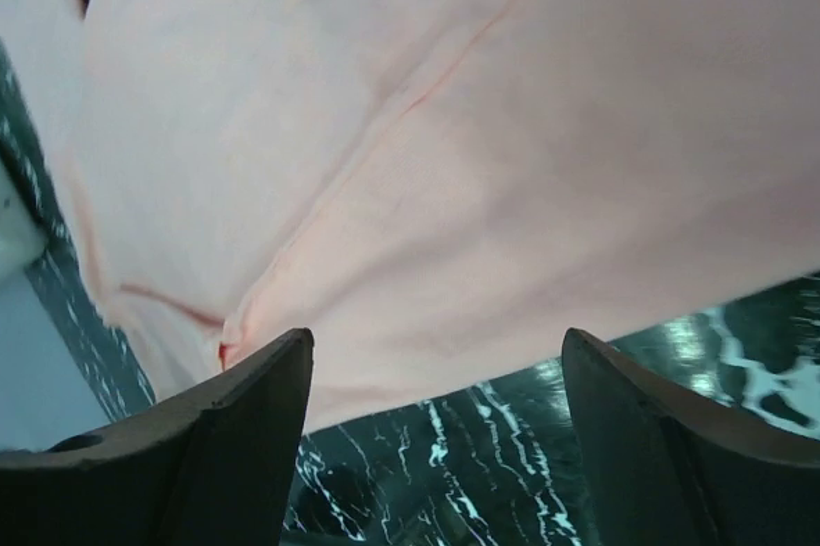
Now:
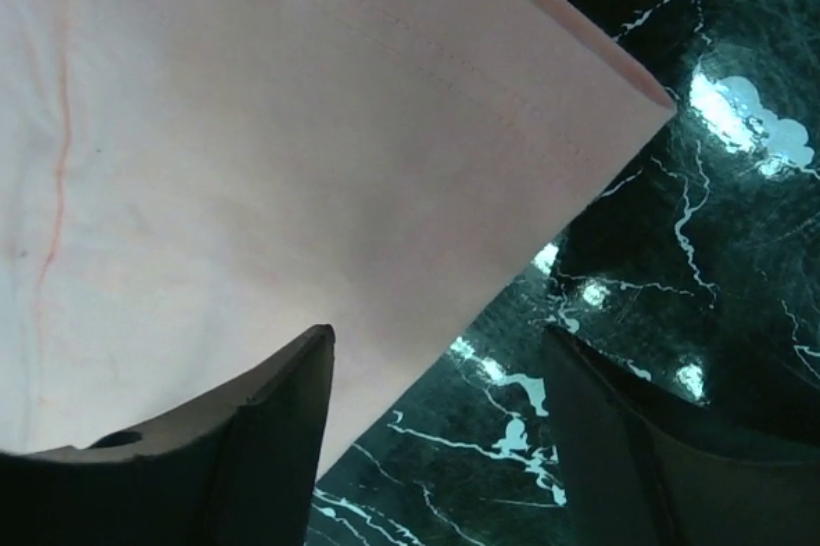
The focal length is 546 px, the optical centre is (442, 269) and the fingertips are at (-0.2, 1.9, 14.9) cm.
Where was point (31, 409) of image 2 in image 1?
[304, 217]
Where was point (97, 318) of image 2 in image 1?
[419, 163]
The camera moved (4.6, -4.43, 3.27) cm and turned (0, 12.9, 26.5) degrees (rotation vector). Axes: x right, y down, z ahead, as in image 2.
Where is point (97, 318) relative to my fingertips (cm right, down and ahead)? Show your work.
In image 1: (419, 163)
Lens distortion: small
Corrected for the turn = (419, 163) rotated by (0, -12.9, -26.5) degrees = (249, 209)
Parallax in x = 249 - 97 = 152 px
Pixels from centre = 249 - 442 = -193 px
Depth = (focal length · move right - pixels from centre · move ahead) / parallax = (546 · 4.6 - (-193) · 3.27) / 152 = (2511.6 - (-631.11)) / 152 = 3142.71 / 152 = 20.7 cm
Right of the camera ≈ -13.3 cm
Down from the camera ≈ 1.9 cm
From the fingertips = (right, down, depth) - fingertips = (-13.3, 1.9, 20.7) - (-0.2, 1.9, 14.9) = (-13.1, 0.0, 5.8) cm
Between the fingers? no
